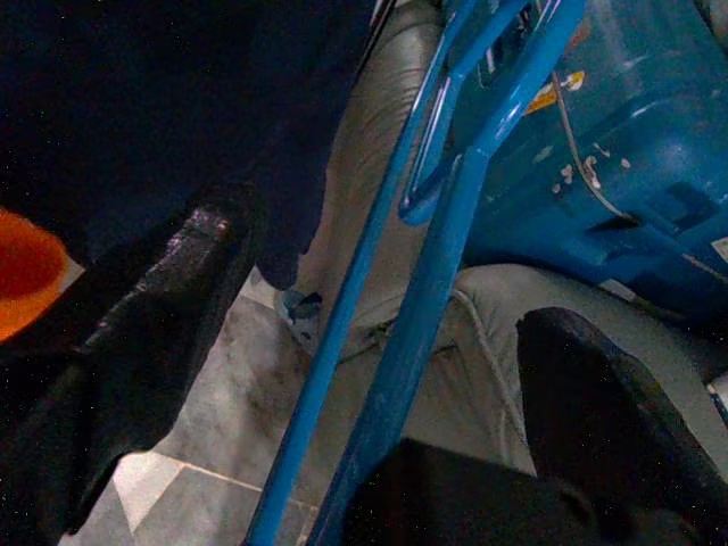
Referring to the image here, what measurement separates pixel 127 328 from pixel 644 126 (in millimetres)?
435

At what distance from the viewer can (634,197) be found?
387 millimetres

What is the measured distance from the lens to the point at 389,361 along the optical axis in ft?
0.232

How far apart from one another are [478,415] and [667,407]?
331 mm

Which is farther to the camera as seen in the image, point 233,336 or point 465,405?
point 233,336

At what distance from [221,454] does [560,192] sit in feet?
1.980

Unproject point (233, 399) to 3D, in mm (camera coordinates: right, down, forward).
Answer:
(-213, 217, 754)

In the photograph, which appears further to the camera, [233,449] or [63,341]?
[233,449]

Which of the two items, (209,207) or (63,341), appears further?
(209,207)

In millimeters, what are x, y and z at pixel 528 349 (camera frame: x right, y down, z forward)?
(35, 18, 100)

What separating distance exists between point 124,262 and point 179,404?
0.080 feet

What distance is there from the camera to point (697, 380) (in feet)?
1.620

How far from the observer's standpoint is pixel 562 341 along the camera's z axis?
0.088 metres

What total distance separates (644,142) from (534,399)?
36.9 cm

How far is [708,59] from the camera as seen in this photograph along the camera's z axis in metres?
0.413

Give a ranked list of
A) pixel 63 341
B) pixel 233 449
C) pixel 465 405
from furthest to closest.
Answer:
pixel 233 449, pixel 465 405, pixel 63 341

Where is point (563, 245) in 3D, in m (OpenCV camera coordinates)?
(0.196, -0.022, 0.452)

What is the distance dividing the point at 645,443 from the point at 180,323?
0.069 m

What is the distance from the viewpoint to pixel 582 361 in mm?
81

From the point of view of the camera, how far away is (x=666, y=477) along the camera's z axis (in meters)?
0.063

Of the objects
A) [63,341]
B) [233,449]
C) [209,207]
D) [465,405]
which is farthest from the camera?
[233,449]

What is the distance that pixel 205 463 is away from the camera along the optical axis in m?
0.687

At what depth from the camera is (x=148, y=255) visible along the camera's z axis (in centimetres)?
6.5
